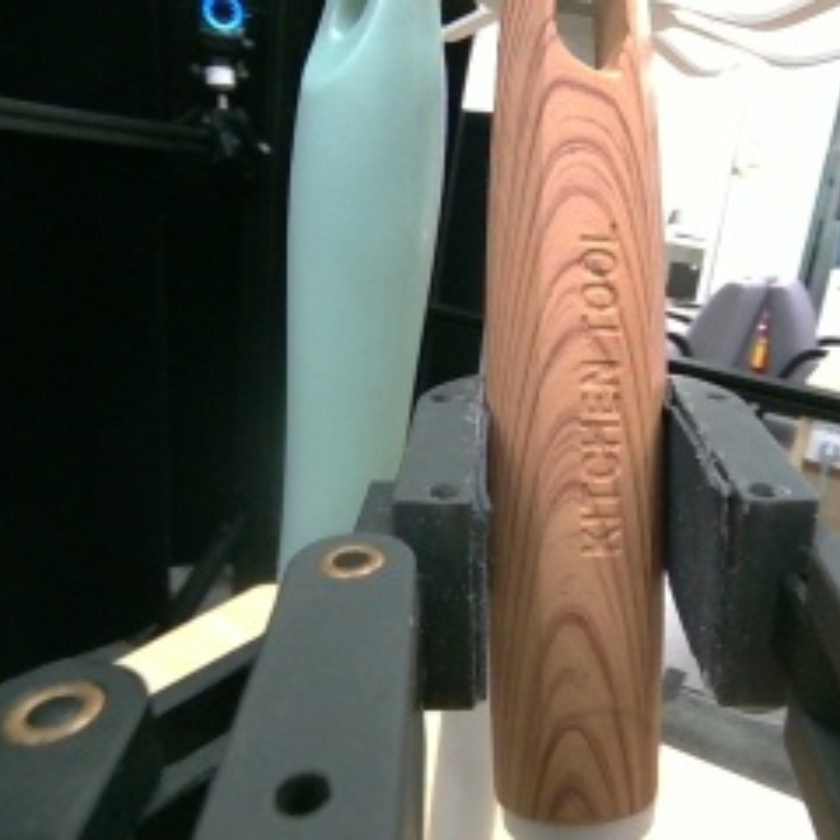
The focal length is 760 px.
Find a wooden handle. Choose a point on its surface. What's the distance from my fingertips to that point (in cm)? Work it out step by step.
Where the fingertips would meet: at (590, 464), depth ≈ 11.2 cm
Wooden handle: at (575, 299), depth ≈ 9.3 cm
Forward = object depth − fingertip depth = 9.3 − 11.2 = -1.9 cm
Right of the fingertips ≈ -0.3 cm
Down from the fingertips ≈ -2.1 cm
Distance = √(forward² + right² + down²) = √((-1.9)² + (-0.3)² + (-2.1)²) = 2.8 cm
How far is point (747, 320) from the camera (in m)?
3.200
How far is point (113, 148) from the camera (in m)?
1.126
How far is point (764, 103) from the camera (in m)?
4.404
